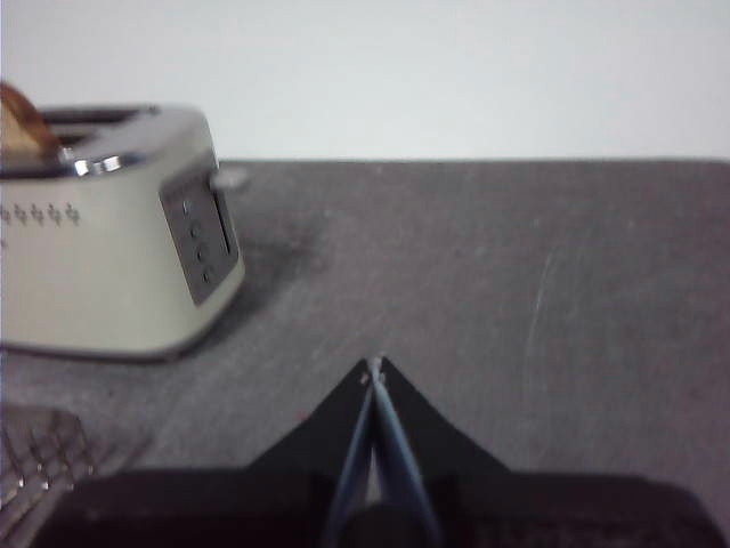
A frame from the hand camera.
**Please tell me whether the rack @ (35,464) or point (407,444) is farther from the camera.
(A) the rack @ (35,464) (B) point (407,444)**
A

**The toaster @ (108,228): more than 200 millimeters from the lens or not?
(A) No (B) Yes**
B

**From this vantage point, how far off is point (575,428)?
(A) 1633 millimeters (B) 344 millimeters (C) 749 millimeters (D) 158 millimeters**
B

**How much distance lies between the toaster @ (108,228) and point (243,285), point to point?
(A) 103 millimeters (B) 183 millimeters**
B

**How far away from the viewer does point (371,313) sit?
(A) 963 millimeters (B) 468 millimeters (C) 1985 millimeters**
B

